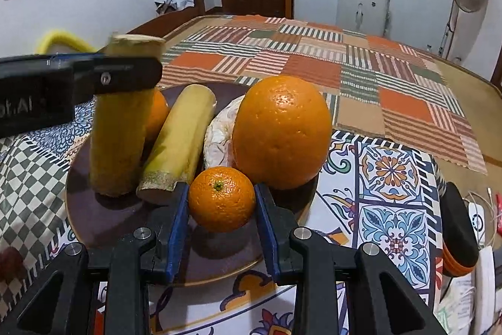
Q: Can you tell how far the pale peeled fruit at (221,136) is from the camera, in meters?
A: About 0.162 m.
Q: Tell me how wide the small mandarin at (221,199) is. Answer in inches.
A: About 1.2 in, judging by the image.
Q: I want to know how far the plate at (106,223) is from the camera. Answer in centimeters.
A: Its depth is about 13.8 cm.
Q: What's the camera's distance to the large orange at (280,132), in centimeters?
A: The large orange at (280,132) sits about 10.7 cm away.
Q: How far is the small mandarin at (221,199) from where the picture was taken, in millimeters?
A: I'd estimate 99 mm.
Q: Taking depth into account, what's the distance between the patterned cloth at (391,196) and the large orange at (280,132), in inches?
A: Somewhere around 4.7 in.
